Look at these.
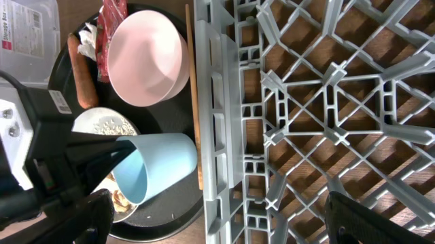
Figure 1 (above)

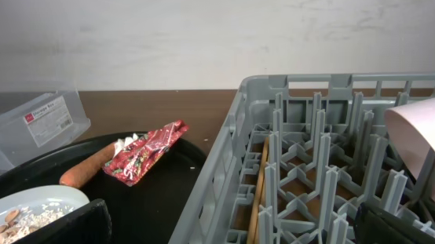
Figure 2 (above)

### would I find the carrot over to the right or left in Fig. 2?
Left

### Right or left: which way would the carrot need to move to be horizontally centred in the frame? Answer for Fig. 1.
Right

